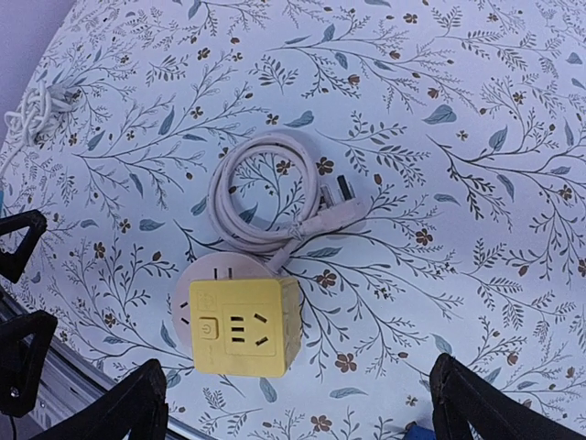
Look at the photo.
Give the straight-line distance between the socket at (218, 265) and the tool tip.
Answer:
My estimate: 0.16 metres.
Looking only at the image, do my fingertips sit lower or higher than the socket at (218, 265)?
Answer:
In the image, the fingertips appear lower than the socket at (218, 265).
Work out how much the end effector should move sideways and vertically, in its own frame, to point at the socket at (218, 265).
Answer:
Shift 0.06 metres left and 0.05 metres down.
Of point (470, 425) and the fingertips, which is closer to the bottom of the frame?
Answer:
Point (470, 425) is closer to the bottom edge than the fingertips.
